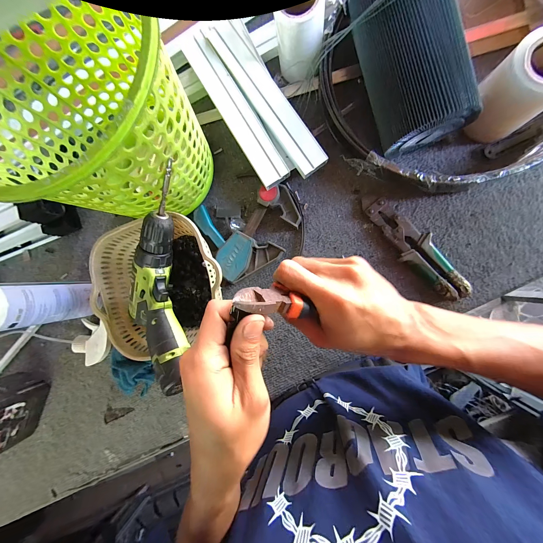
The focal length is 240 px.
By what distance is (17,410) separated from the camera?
17.07 inches

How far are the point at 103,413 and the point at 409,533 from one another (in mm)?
527

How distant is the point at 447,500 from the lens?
0.549ft

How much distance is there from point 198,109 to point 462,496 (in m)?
0.594

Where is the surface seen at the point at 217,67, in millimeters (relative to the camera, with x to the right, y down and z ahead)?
(-87, -330, 388)

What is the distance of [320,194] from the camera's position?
406mm

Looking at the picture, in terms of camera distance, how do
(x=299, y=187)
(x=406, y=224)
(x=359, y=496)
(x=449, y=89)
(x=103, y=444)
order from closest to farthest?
(x=359, y=496) < (x=449, y=89) < (x=406, y=224) < (x=299, y=187) < (x=103, y=444)

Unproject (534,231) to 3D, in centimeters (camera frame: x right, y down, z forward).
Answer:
(39.4, -6.0, 35.9)

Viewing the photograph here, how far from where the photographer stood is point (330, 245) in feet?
1.314

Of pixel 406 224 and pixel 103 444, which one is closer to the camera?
pixel 406 224

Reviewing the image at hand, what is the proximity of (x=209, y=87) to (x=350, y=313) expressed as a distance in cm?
42.4

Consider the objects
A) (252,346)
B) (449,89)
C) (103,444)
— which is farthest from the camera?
(103,444)

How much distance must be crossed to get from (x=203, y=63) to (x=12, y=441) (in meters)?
0.756

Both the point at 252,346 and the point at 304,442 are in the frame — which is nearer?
the point at 252,346

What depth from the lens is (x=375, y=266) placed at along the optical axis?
1.282 ft

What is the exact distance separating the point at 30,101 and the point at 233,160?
272 millimetres

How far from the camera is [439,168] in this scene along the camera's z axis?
1.252ft

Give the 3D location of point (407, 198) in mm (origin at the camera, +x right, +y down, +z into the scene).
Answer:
(218, -117, 386)

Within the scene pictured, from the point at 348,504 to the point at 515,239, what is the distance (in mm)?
423

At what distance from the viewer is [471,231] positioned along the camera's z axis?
1.219 feet

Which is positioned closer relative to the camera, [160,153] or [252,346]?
[252,346]

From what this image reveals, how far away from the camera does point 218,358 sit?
0.524ft

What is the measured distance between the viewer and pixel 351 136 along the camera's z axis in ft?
1.168
